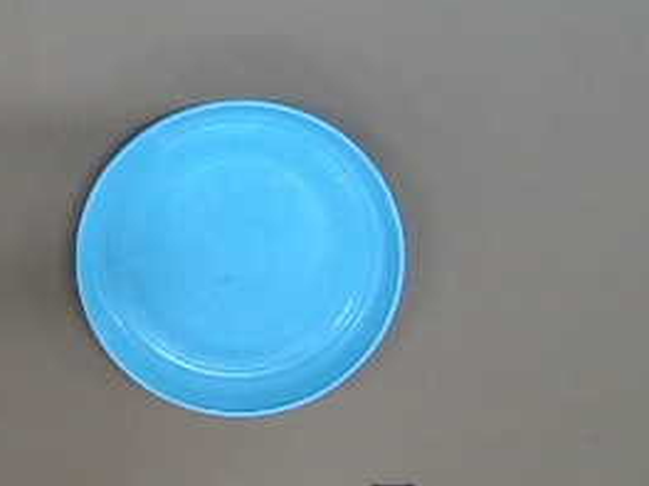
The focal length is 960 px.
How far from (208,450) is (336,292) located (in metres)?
0.136

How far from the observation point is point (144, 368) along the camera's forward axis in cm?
59.4

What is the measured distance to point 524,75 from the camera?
1.957 ft

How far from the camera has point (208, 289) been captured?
0.601 metres

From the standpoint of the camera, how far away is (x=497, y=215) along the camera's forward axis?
0.618 meters

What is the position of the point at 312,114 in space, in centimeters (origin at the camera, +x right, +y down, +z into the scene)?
(-0.8, -7.8, 58.5)

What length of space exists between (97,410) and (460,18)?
33.5 cm

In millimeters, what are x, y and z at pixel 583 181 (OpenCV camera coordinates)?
(155, -39, 619)

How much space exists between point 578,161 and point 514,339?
119mm

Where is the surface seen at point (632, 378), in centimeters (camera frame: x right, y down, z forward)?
(19.2, 8.4, 65.9)

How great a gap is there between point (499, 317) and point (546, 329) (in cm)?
3.1

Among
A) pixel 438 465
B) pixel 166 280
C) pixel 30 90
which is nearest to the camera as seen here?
pixel 30 90

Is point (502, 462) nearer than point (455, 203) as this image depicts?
No

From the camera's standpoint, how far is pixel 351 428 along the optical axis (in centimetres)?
64.3

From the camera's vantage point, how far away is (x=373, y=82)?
58.5cm

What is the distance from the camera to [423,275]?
2.041ft

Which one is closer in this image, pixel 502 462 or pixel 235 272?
pixel 235 272

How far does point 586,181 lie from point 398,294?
13.6cm

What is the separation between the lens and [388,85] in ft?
1.924

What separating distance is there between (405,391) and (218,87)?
230 millimetres

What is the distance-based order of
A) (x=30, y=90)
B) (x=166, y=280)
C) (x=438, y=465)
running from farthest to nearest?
(x=438, y=465)
(x=166, y=280)
(x=30, y=90)

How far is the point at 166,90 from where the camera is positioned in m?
0.568
